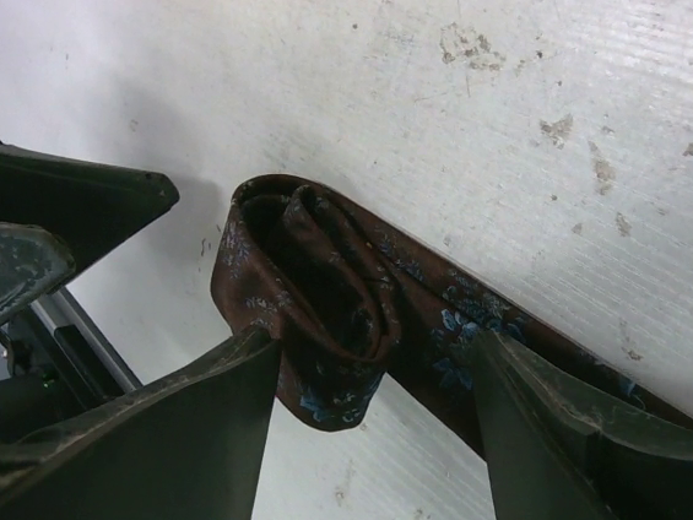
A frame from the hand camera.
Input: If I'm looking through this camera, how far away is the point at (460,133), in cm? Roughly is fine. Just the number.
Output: 15
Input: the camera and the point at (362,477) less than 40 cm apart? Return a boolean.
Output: True
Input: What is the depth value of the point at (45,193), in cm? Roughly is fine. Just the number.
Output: 22
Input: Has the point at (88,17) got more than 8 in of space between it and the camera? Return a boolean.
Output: True
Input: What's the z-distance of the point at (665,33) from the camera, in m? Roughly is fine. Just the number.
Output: 0.11
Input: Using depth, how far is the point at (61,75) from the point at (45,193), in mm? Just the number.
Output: 153
